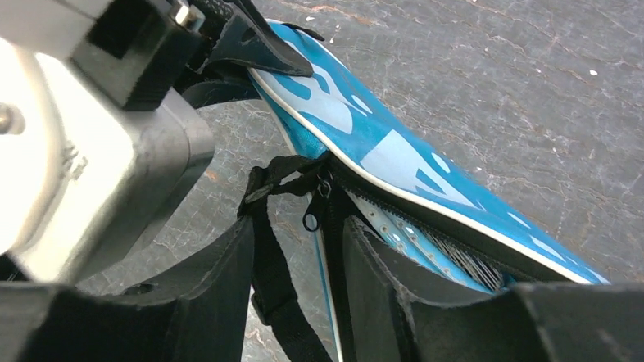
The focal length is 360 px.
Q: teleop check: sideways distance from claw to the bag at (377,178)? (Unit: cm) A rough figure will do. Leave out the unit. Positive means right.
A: 3
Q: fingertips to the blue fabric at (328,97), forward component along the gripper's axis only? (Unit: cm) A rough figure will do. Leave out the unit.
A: 8
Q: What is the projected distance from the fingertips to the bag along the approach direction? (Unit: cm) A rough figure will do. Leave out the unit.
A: 1
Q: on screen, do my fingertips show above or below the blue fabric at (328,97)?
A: below
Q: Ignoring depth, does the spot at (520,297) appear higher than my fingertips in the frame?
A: no
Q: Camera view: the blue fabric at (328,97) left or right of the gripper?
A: right
